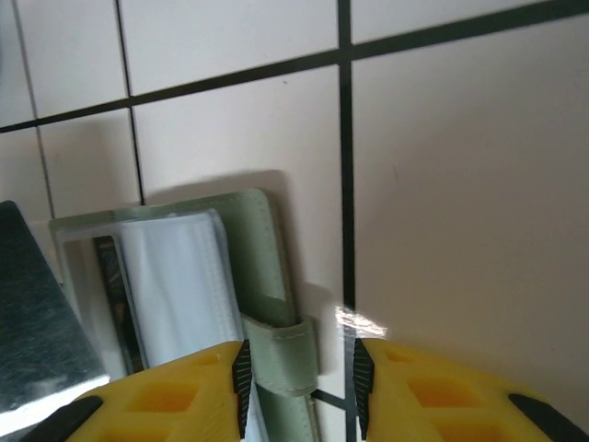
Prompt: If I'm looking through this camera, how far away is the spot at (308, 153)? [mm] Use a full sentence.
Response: The spot at (308, 153) is at a depth of 102 mm.

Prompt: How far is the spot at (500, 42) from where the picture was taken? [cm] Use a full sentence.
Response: The camera is separated from the spot at (500, 42) by 7.1 cm.

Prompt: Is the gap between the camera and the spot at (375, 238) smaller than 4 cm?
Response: No.

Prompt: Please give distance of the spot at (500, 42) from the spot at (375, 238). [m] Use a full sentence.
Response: The straight-line distance between the spot at (500, 42) and the spot at (375, 238) is 0.050 m.

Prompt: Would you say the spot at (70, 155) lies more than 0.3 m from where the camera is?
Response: No.

